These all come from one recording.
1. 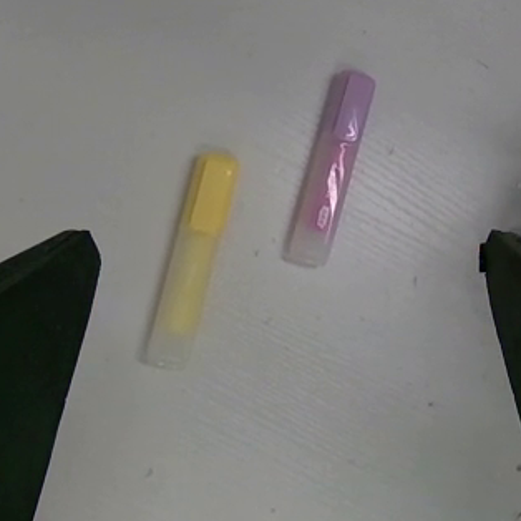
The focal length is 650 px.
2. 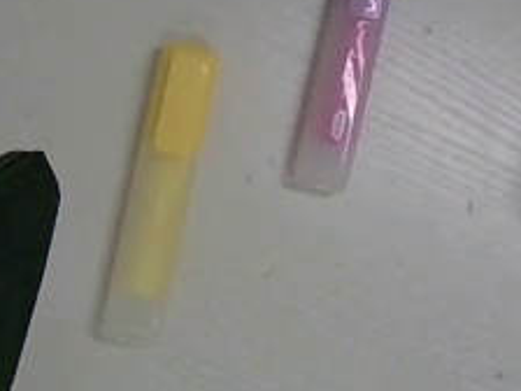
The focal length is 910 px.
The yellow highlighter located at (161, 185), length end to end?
The object referred to as the yellow highlighter located at (161, 185) is roughly 12 cm long.
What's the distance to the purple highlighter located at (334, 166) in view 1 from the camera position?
From the lens, the purple highlighter located at (334, 166) in view 1 is about 38 cm away.
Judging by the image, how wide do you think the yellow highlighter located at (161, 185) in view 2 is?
The span of the yellow highlighter located at (161, 185) in view 2 from edge to edge is 2 cm.
